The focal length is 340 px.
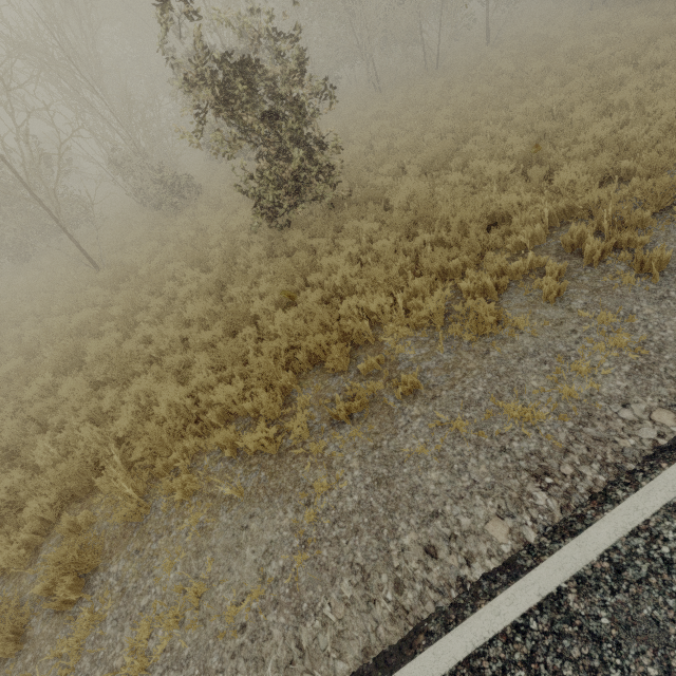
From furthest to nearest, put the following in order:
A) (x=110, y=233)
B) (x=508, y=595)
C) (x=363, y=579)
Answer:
(x=110, y=233)
(x=363, y=579)
(x=508, y=595)

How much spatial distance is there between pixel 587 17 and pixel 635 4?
112 inches

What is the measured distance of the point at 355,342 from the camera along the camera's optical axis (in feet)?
17.8

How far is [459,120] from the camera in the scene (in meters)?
11.6

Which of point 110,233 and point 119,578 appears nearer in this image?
point 119,578

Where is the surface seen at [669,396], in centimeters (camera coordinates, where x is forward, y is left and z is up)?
(344, -337, -60)

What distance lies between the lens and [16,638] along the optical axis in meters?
3.81

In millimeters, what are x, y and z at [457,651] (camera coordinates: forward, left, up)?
(2531, -898, -2345)

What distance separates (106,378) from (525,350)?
8133 mm

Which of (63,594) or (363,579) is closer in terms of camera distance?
(363,579)

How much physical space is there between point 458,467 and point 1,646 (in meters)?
5.33

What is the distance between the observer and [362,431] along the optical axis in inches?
170

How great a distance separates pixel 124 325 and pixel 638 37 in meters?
18.2

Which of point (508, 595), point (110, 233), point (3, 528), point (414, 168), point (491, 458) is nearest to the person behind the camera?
point (508, 595)

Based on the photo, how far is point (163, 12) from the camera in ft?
19.3

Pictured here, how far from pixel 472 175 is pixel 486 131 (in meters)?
3.22

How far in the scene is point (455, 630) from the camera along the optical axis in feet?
8.61

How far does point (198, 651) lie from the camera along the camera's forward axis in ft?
10.5

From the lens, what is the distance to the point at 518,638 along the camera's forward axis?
8.11 feet

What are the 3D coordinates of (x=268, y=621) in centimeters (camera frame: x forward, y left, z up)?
(319, 65, -267)

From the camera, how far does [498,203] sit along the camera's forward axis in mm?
6602

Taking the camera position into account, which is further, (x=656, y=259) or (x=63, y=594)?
(x=656, y=259)

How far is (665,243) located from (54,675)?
9.19 m
